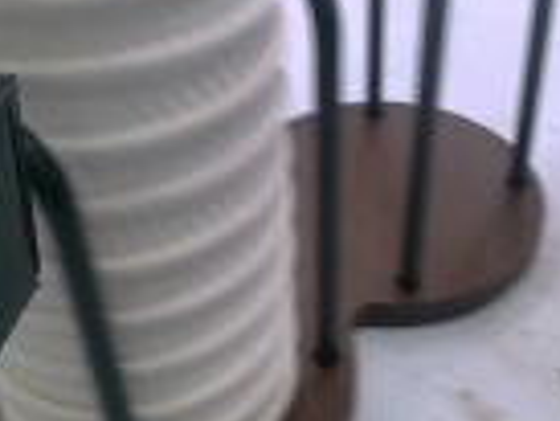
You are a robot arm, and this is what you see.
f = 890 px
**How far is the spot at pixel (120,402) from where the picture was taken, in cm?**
That's 18.6 centimetres.

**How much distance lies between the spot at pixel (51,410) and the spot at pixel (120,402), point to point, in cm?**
Just about 3.1 centimetres.

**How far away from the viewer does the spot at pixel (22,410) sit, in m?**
Roughly 0.216 metres.

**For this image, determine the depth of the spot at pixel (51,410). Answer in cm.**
Roughly 20.9 centimetres.

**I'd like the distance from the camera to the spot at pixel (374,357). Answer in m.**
Somewhere near 0.268 metres.

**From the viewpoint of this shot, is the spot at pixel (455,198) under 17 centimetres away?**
no

